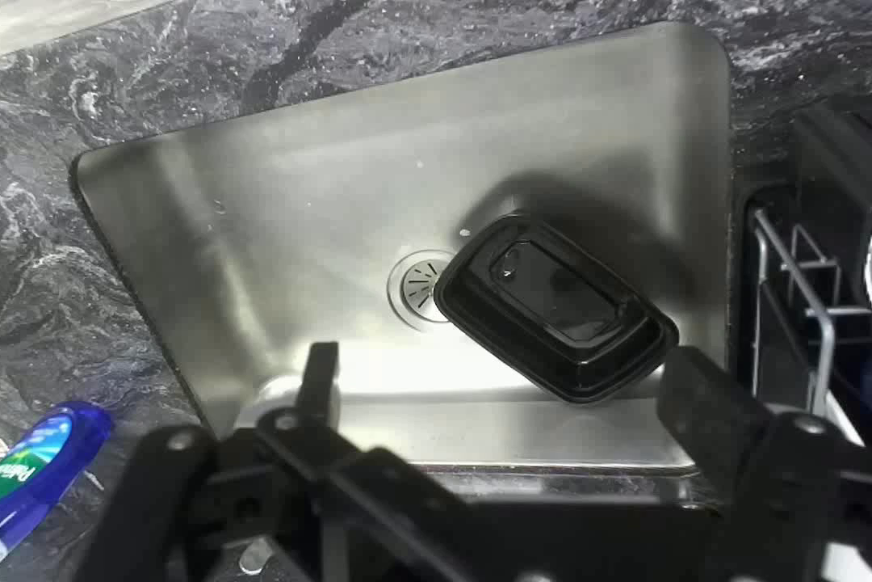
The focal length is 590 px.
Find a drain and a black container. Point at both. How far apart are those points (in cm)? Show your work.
Drain: pixel (417, 269), depth ≈ 67.1 cm
Black container: pixel (533, 297), depth ≈ 63.7 cm
Gap across the image ≈ 12.7 cm
Depth gap = 67.1 - 63.7 = 3.4 cm
Total distance = sqrt(gap across the image^2 + depth gap^2) = sqrt(12.7^2 + 3.4^2) = 13.1 cm
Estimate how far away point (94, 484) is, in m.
0.802
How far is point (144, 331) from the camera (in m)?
0.619
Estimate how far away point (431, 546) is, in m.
0.077
